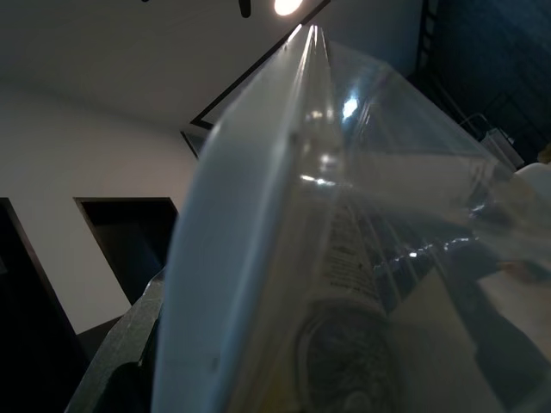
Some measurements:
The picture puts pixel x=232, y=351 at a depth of 61 millimeters.
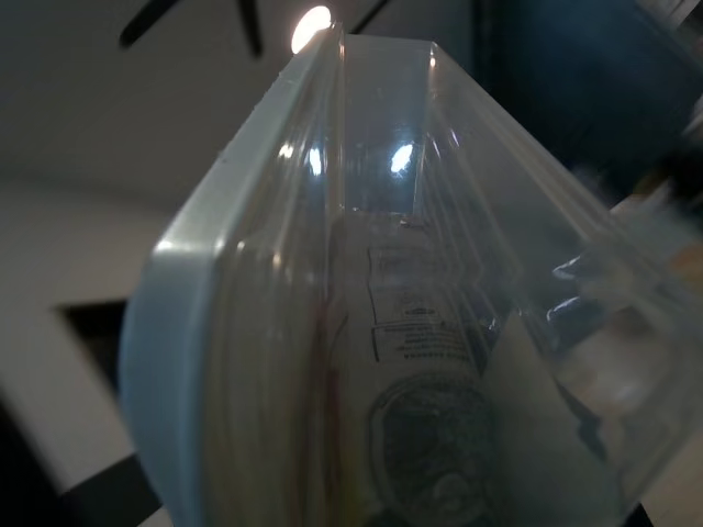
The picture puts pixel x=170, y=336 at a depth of 86 millimeters.
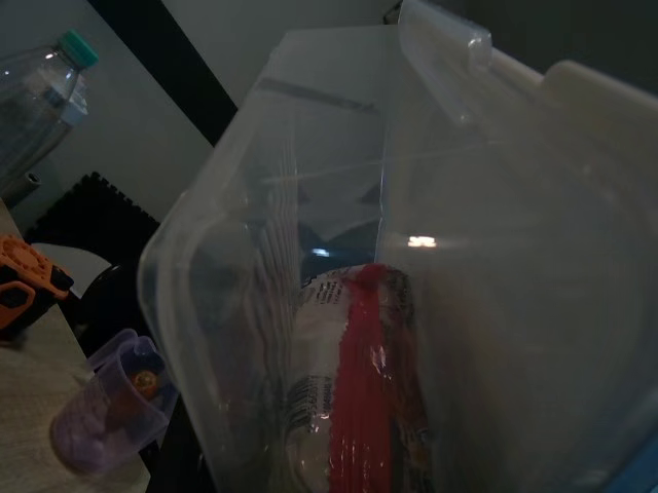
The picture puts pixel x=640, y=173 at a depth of 106 millimeters.
